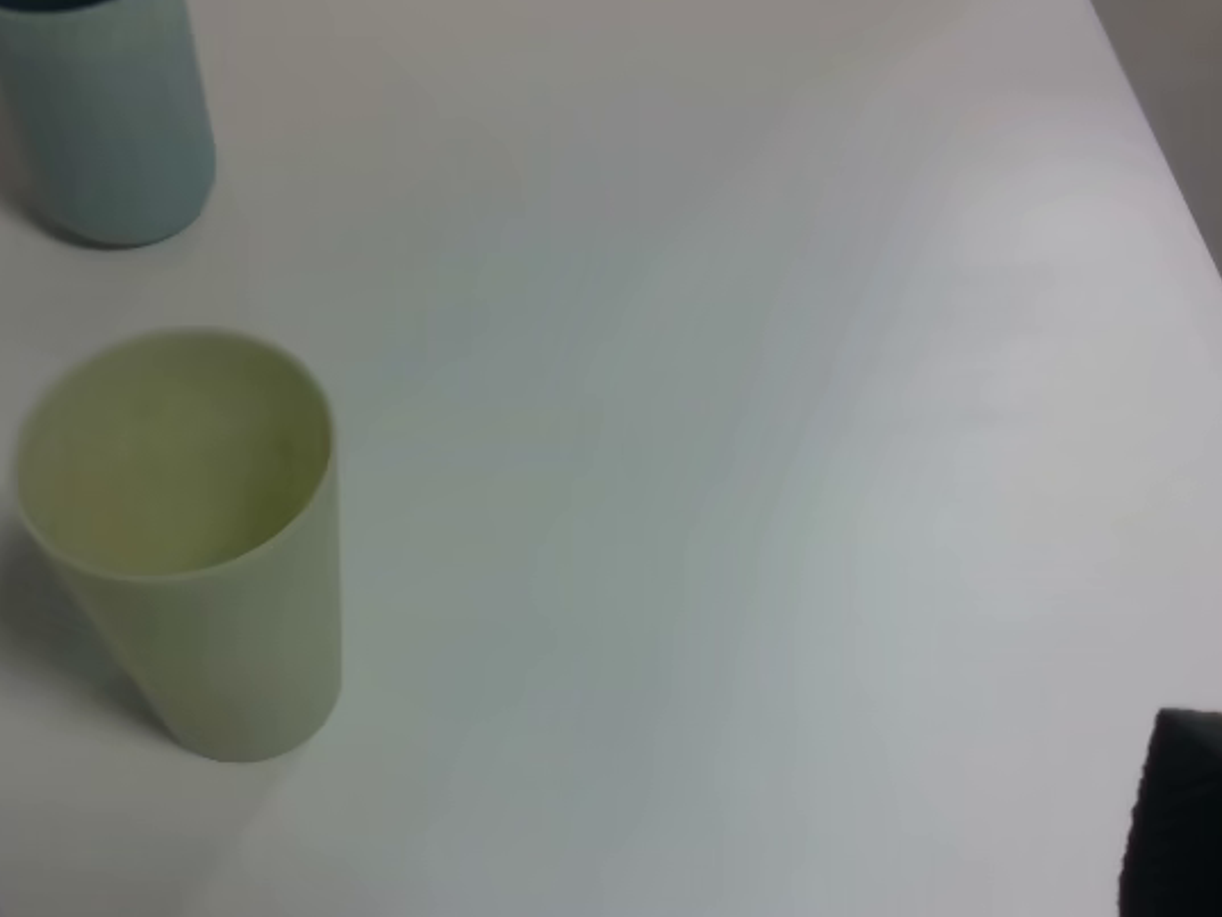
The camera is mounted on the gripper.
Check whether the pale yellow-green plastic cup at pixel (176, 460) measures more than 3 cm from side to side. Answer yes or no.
yes
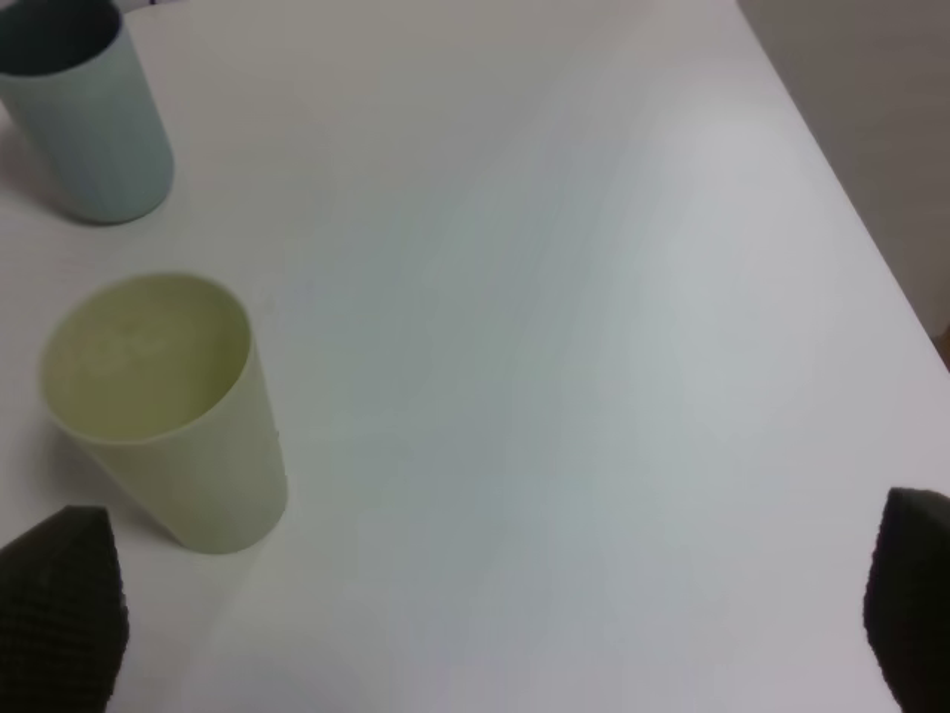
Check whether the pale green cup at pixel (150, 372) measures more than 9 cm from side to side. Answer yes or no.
no
